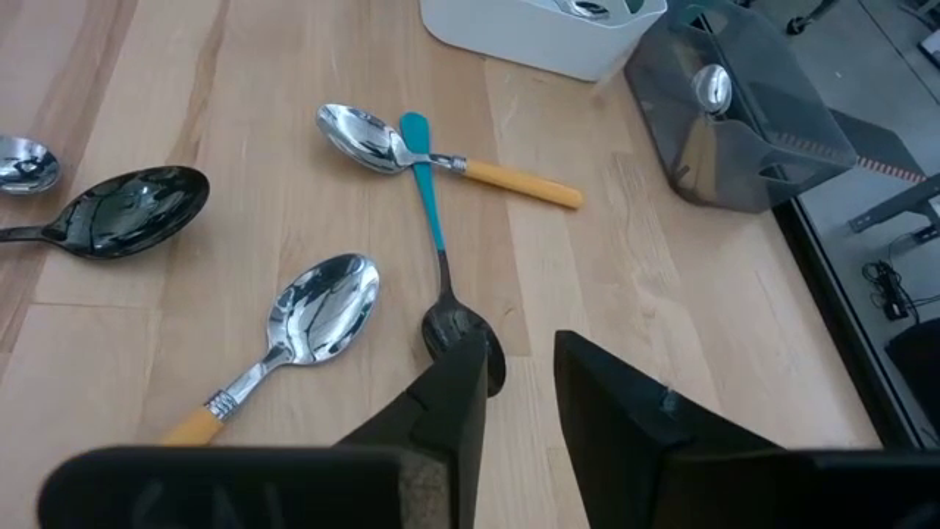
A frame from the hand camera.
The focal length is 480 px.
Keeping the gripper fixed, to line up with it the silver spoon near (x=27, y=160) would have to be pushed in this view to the right.
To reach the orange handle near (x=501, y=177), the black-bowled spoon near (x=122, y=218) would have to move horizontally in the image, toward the right.
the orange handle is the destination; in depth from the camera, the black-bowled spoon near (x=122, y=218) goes farther
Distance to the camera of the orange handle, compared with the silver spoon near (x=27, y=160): farther.
